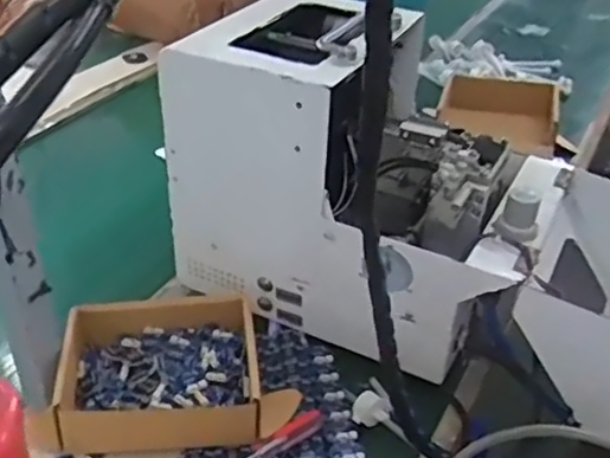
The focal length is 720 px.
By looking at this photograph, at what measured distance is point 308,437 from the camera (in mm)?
604

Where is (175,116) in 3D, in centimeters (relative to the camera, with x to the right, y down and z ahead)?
(-11.6, -10.1, 64.1)

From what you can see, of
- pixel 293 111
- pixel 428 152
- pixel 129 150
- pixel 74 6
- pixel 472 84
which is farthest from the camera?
pixel 129 150

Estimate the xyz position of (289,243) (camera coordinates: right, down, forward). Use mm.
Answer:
(-14, 13, 662)

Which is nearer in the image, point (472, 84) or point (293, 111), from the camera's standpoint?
point (293, 111)

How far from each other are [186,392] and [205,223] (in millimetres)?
174

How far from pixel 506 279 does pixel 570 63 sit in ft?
3.48

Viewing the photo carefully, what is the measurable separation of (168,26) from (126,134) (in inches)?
9.37

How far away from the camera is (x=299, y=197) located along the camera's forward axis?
62.5cm

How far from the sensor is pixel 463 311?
0.62 metres

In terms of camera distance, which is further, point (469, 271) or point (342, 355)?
point (342, 355)

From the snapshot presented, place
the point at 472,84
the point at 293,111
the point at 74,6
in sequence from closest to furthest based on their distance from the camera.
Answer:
1. the point at 74,6
2. the point at 293,111
3. the point at 472,84

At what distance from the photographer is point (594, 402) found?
0.59 m

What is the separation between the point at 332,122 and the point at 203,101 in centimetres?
12.1

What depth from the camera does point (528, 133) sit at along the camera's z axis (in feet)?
3.85

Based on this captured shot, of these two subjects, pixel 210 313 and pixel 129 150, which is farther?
pixel 129 150

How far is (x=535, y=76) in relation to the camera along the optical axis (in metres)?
1.34

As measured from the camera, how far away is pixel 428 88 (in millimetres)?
1287

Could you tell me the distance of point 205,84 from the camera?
1.981 feet

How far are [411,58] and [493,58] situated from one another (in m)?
0.64

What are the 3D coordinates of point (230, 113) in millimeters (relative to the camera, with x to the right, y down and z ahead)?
(-64, -99, 610)

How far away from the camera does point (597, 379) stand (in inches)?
22.84

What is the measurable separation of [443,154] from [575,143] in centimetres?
59.1
